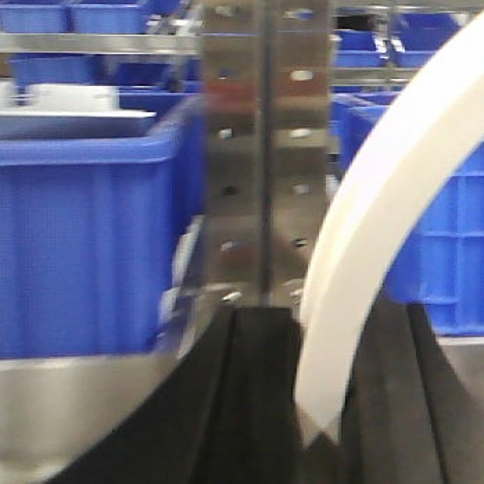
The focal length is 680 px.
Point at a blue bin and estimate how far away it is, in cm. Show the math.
Pixel: (25, 248)
Edges: (36, 140), (45, 355)
Size in pixels = √((45 − 36)² + (355 − 140)²) = 215 px
True size ≈ 15.4 cm
Depth = focal length × true size ÷ size in pixels = 680 × 15.4 ÷ 215 = 48.7 cm
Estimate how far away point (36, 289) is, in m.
0.474
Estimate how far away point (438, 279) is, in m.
0.536
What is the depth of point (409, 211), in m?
0.090
